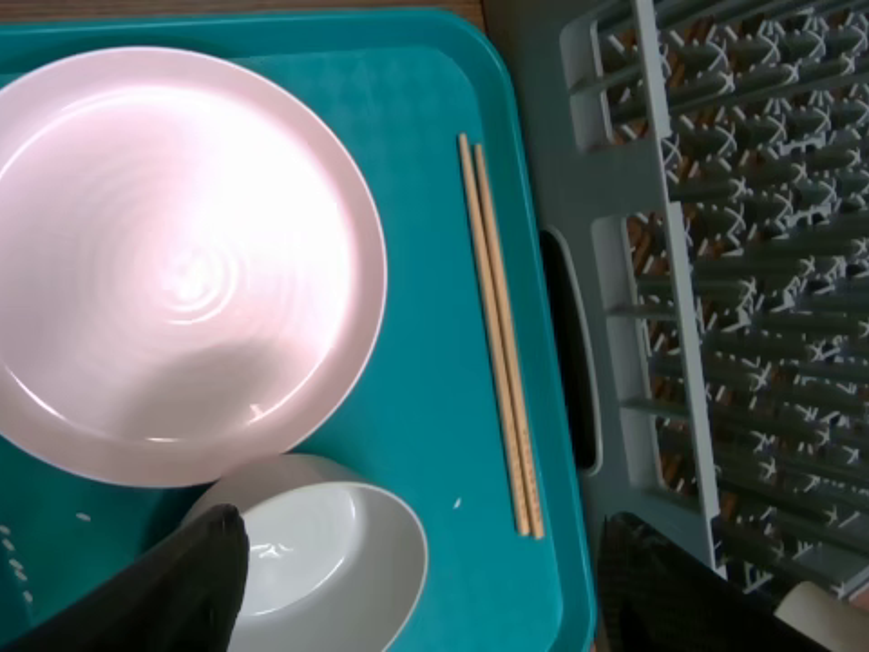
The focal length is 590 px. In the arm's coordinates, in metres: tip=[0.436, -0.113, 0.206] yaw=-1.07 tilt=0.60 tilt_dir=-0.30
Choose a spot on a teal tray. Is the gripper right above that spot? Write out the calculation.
Teal tray: at (397, 73)
Where the gripper would land: (232, 375)
Gap right in the image ≈ 0.085 m
Gap up in the image ≈ 0.156 m
Image right, in the arm's axes = (cos(yaw), sin(yaw)) = (cos(-1.07), sin(-1.07)) = (0.480, -0.877)
Image up, in the arm's axes = (-sin(yaw), cos(yaw)) = (0.877, 0.480)
Move = gap right × image right + gap up × image up = 0.085 × (0.480, -0.877) + 0.156 × (0.877, 0.480) = (0.178, 0.000) m
New position = tip + move = (0.436, -0.113) + (0.178, 0.000) = (0.614, -0.113) m
Length of the move = √(0.178² + 0.000²) = 0.178 m
Lined up (within 0.02 m)? 0.178 ≥ 0.02, so no
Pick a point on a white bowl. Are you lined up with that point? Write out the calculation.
White bowl: at (152, 261)
Where the gripper would land: (232, 375)
Gap right in the image ≈ -0.034 m
Gap up in the image ≈ 0.053 m
Image right, in the arm's axes = (cos(yaw), sin(yaw)) = (cos(-1.07), sin(-1.07)) = (0.480, -0.877)
Image up, in the arm's axes = (-sin(yaw), cos(yaw)) = (0.877, 0.480)
Move = gap right × image right + gap up × image up = -0.034 × (0.480, -0.877) + 0.053 × (0.877, 0.480) = (0.030, 0.055) m
New position = tip + move = (0.436, -0.113) + (0.030, 0.055) = (0.466, -0.058) m
Length of the move = √(0.030² + 0.055²) = 0.063 m
Lined up (within 0.02 m)? 0.063 ≥ 0.02, so no
